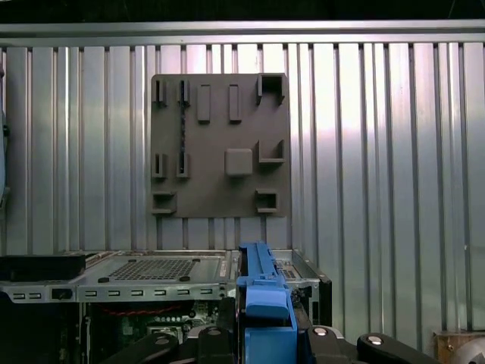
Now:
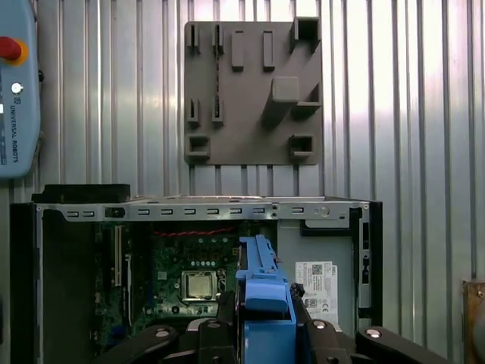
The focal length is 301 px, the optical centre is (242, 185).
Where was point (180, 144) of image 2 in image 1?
[147, 196]
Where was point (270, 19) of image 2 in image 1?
[237, 70]
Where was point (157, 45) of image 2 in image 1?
[124, 96]
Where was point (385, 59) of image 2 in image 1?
[353, 110]
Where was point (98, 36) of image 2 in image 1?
[65, 87]
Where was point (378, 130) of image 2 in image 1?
[346, 181]
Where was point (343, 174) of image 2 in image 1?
[311, 226]
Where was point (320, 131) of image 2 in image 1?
[288, 182]
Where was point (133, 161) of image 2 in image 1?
[100, 214]
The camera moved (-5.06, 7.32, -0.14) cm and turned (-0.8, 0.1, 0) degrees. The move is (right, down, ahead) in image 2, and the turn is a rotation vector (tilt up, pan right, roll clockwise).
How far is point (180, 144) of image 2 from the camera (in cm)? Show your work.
In image 1: (147, 196)
Lens distortion: small
Without the rotation = (147, 196) rotated by (0.8, -0.1, 0) degrees = (146, 192)
Parallax in y = 192 − 144 = 48 px
Pixels from centre = 192 − 185 = 7 px
Depth = (focal length × move down − pixels from centre × move ahead) / parallax = (301 × 7.32 − 7 × (-0.14)) / 48 = (2203.32 − (-0.98)) / 48 = 2204.3 / 48 = 45.9 cm
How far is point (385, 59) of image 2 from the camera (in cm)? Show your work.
In image 1: (353, 110)
Lens distortion: small
Without the rotation = (353, 110) rotated by (0.8, -0.1, 0) degrees = (353, 106)
Parallax in y = 106 − 59 = 47 px
Pixels from centre = 106 − 185 = -79 px
Depth = (focal length × move down − pixels from centre × move ahead) / parallax = (301 × 7.32 − (-79) × (-0.14)) / 47 = (2203.32 − 11.06) / 47 = 2192.26 / 47 = 46.6 cm
